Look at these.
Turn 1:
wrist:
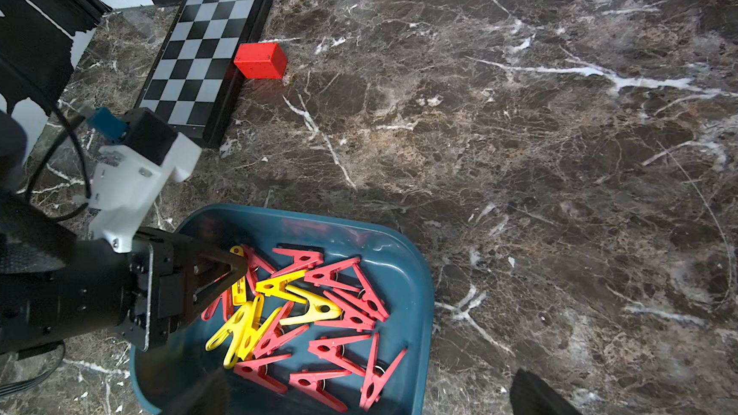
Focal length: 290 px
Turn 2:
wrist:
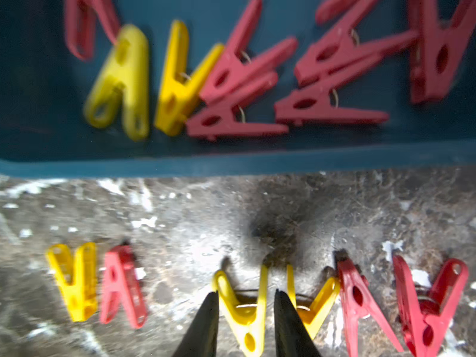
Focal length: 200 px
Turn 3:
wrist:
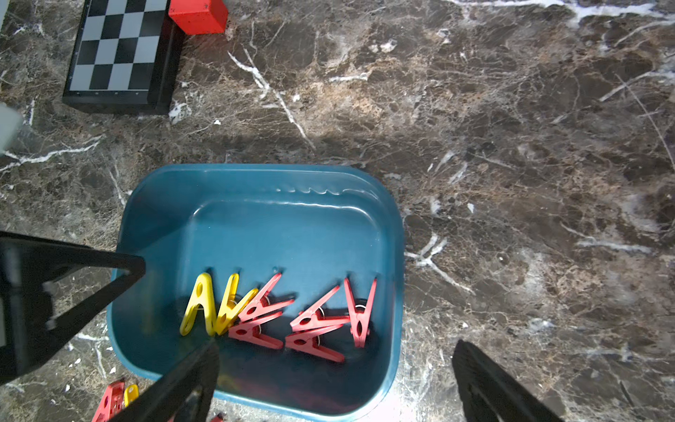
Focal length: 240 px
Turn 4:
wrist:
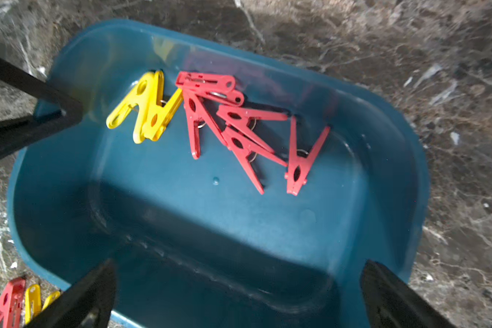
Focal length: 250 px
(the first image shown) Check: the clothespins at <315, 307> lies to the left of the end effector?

yep

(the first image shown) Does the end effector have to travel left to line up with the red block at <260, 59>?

yep

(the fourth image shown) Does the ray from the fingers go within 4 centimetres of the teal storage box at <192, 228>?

nope

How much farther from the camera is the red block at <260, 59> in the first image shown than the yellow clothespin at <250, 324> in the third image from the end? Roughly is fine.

24 centimetres

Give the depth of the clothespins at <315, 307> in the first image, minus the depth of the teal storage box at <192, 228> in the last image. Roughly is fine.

5 centimetres

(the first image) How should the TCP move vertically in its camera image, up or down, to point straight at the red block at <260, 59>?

up

